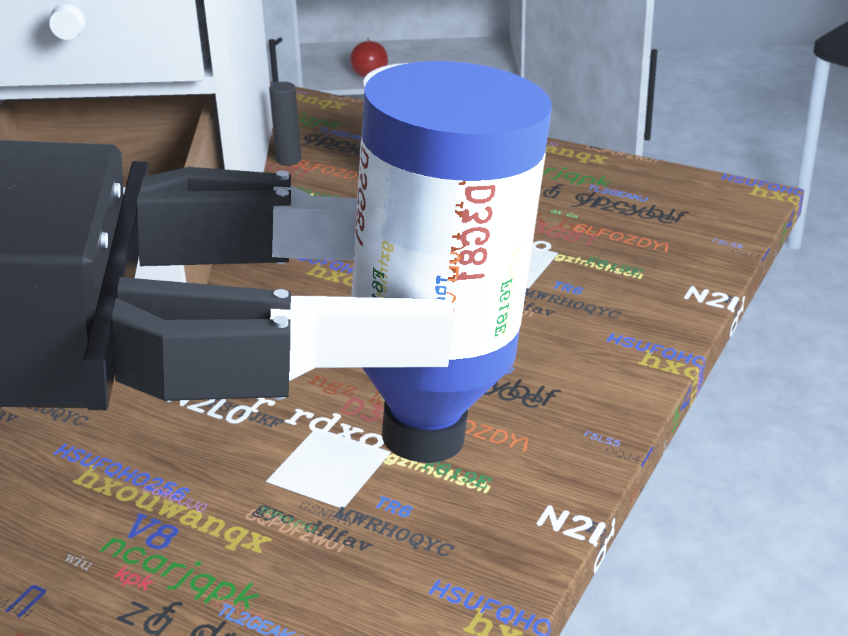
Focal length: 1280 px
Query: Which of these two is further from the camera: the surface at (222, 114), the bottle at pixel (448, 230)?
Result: surface at (222, 114)
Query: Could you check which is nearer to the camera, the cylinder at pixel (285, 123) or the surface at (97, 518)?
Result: surface at (97, 518)
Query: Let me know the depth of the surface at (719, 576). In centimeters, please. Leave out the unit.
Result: 196.4
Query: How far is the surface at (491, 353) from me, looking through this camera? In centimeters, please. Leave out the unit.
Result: 41.9
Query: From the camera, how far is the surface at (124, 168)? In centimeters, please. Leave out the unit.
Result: 117.8
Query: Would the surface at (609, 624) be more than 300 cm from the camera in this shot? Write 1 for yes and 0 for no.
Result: 0
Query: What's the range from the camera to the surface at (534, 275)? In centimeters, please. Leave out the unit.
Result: 109.9
